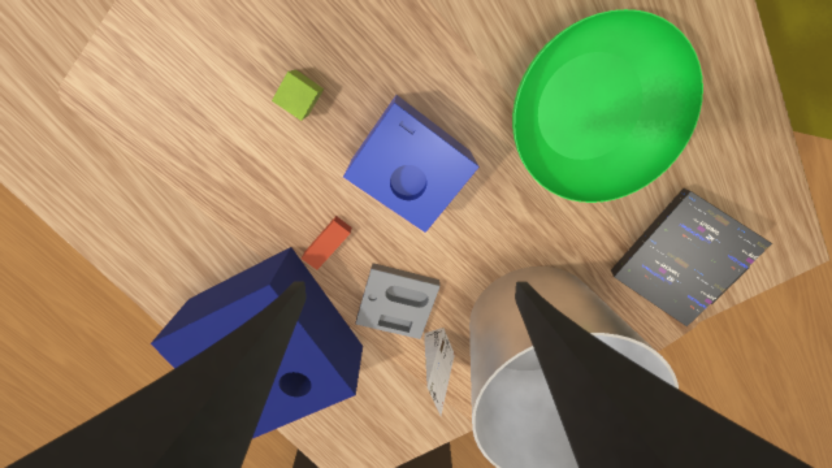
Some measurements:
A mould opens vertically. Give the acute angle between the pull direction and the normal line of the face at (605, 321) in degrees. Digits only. 83
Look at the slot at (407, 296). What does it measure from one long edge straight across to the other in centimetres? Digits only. 2.1
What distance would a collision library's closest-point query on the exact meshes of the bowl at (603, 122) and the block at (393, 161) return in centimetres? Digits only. 3.7
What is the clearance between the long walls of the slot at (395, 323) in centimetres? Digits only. 1.6
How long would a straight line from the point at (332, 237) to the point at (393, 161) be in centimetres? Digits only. 12.2
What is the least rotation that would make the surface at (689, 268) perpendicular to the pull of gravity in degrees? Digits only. 20
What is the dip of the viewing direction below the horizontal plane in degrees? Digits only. 66
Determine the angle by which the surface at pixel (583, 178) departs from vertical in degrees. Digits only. 52
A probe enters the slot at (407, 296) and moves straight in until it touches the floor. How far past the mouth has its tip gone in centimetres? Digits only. 1.3
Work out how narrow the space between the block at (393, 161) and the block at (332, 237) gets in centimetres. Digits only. 5.9
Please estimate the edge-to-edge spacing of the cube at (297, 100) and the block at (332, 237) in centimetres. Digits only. 10.4
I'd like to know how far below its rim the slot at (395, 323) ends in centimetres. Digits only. 1.1
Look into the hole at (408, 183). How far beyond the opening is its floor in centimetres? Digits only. 1.4
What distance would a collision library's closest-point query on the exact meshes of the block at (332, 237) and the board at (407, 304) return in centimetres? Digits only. 4.3
